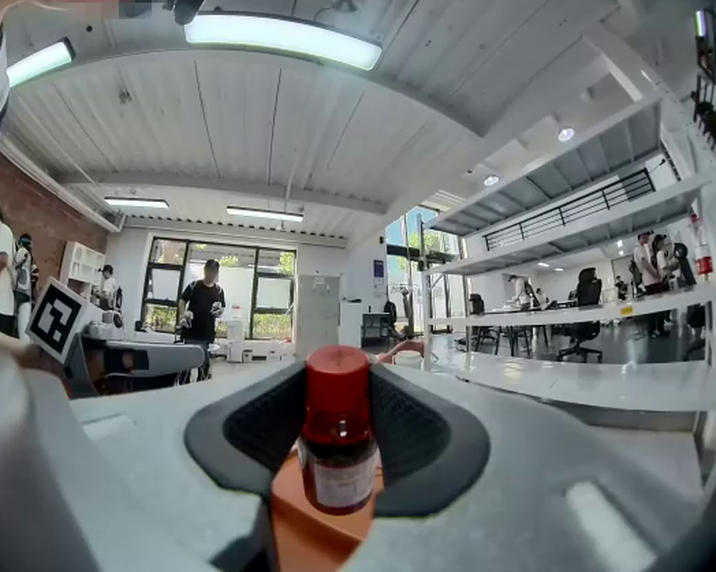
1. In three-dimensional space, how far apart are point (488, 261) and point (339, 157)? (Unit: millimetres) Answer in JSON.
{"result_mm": 1955}
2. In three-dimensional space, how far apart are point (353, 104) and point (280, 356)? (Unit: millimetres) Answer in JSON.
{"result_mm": 4271}
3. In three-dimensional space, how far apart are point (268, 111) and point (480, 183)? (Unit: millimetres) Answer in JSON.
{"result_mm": 7501}
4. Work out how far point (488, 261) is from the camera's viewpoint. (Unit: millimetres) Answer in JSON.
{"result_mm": 1384}
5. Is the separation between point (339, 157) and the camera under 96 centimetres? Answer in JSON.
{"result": false}
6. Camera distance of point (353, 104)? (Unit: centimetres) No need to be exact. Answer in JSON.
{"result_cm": 144}
